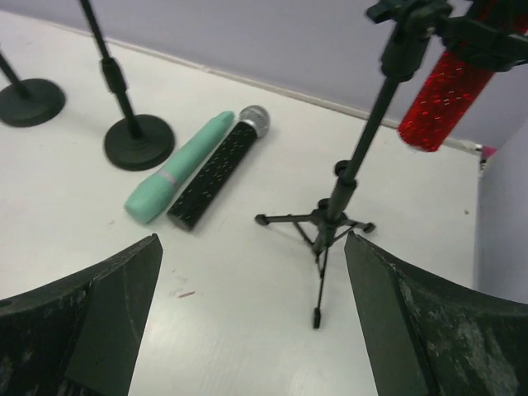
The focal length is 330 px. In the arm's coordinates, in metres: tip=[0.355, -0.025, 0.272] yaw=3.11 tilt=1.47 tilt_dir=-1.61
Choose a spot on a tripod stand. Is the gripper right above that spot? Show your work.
Tripod stand: at (418, 16)
Spot straight below the gripper: (246, 348)
Error right in the picture ~ 0.080 m
Error up in the picture ~ 0.099 m
Picture right, in the arm's axes = (cos(yaw), sin(yaw)) = (cos(3.11), sin(3.11)) = (-1.000, 0.032)
Picture up, in the arm's axes = (-sin(yaw), cos(yaw)) = (-0.032, -1.000)
Move = error right * picture right + error up * picture up = 0.080 * (-1.000, 0.032) + 0.099 * (-0.032, -1.000) = (-0.083, -0.096) m
Goal = tip + move = (0.355, -0.025) + (-0.083, -0.096) = (0.272, -0.121) m
Distance to move = sqrt((-0.083)**2 + (-0.096)**2) = 0.127 m
Lined up (within 0.02 m)? 0.127 >= 0.02, so no
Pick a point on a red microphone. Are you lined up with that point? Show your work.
Red microphone: at (455, 82)
Spot straight below the gripper: (246, 348)
Error right in the picture ~ 0.132 m
Error up in the picture ~ 0.116 m
Picture right, in the arm's axes = (cos(yaw), sin(yaw)) = (cos(3.11), sin(3.11)) = (-1.000, 0.032)
Picture up, in the arm's axes = (-sin(yaw), cos(yaw)) = (-0.032, -1.000)
Move = error right * picture right + error up * picture up = 0.132 * (-1.000, 0.032) + 0.116 * (-0.032, -1.000) = (-0.136, -0.112) m
Goal = tip + move = (0.355, -0.025) + (-0.136, -0.112) = (0.219, -0.137) m
Distance to move = sqrt((-0.136)**2 + (-0.112)**2) = 0.176 m
Lined up (within 0.02 m)? 0.176 >= 0.02, so no
